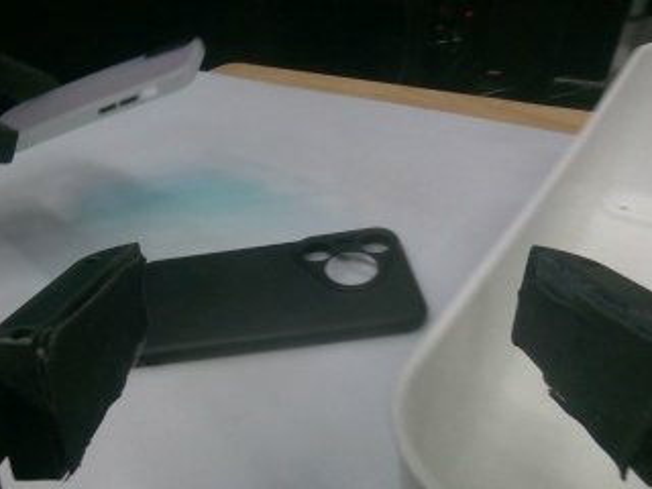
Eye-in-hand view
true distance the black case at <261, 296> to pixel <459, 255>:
5 inches
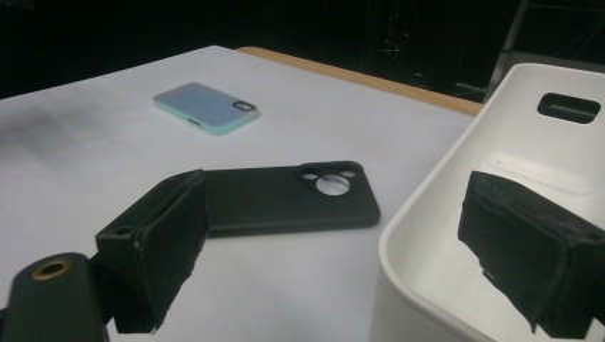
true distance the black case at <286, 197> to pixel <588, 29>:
70 inches
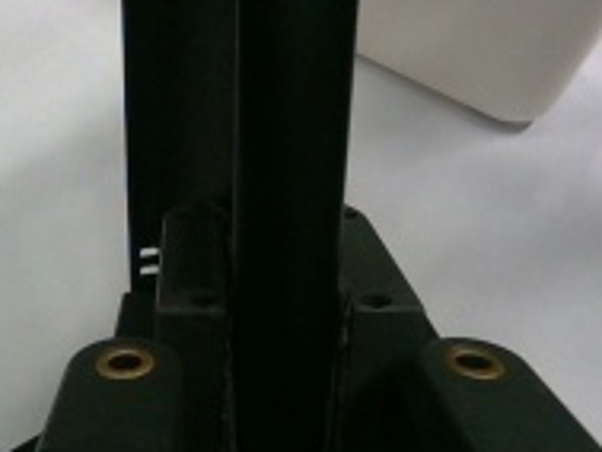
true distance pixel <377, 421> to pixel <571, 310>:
8 inches
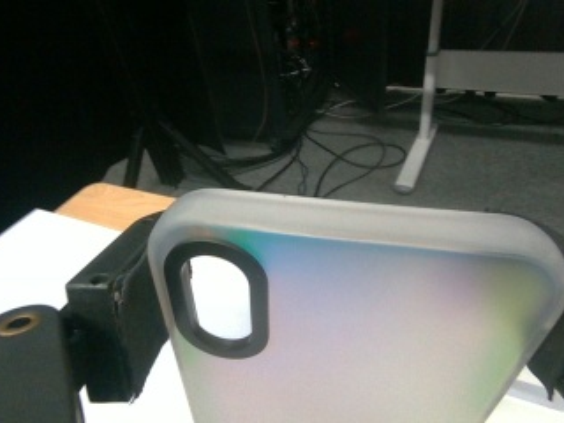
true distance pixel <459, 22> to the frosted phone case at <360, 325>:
67 inches
